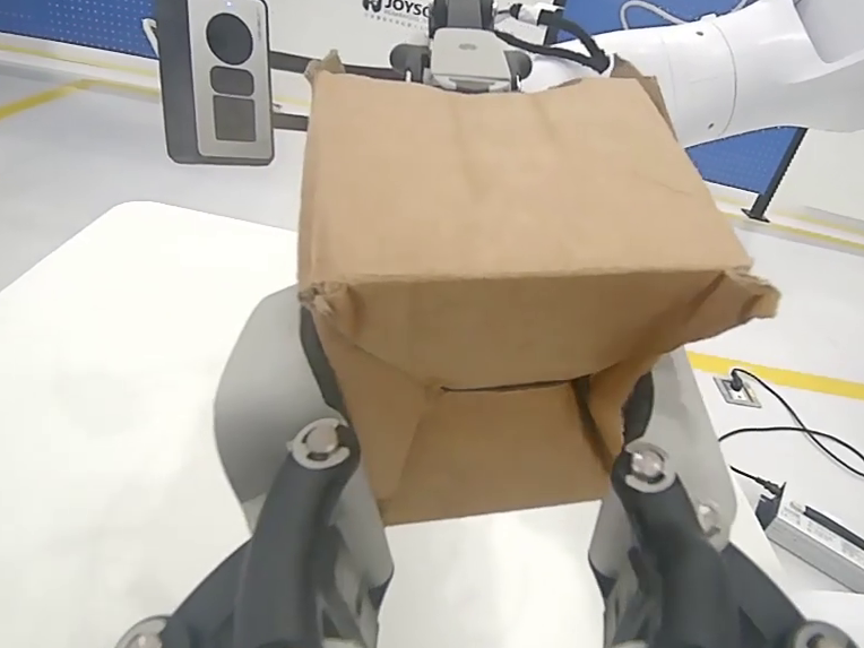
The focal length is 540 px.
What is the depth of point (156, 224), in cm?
52.9
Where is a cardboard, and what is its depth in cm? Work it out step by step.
Location: (503, 261)
Edge pixels: (300, 286), (751, 317)
Size in the image = √((751 − 300)² + (317 − 286)²) = 452 px
Physical size ≈ 8.0 cm
Distance = focal length × physical size ÷ size in the image = 540 × 8.0 ÷ 452 = 9.6 cm
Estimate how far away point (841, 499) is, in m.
1.39
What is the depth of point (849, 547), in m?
1.15
